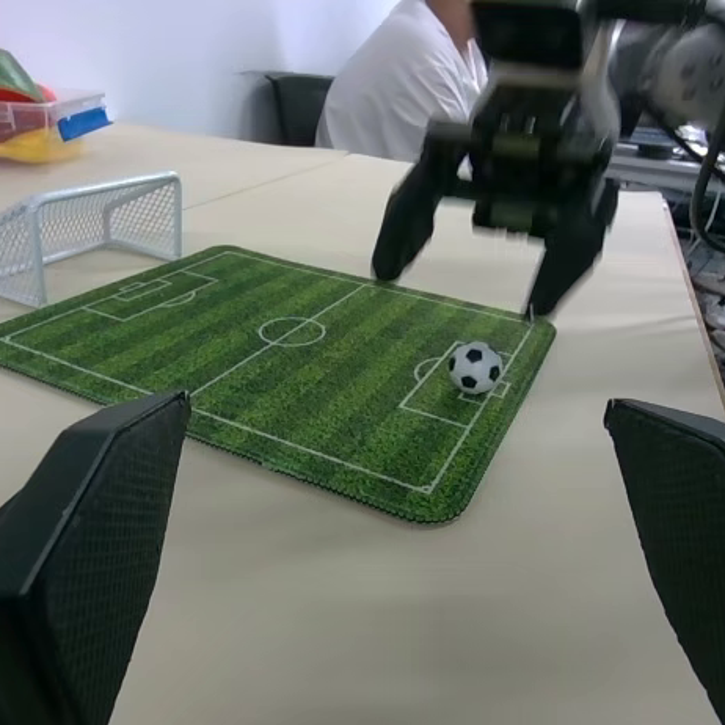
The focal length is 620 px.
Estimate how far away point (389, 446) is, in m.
0.229
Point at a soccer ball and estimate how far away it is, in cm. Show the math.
Location: (476, 367)
Edges: (456, 348), (495, 387)
Span in the image = √((495 - 456)² + (387 - 348)²) = 55 px
Physical span ≈ 2.4 cm
Depth = focal length × physical span / span in the image = 620 × 2.4 / 55 = 27.1 cm
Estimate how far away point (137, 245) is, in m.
0.417
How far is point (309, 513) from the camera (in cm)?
19.8
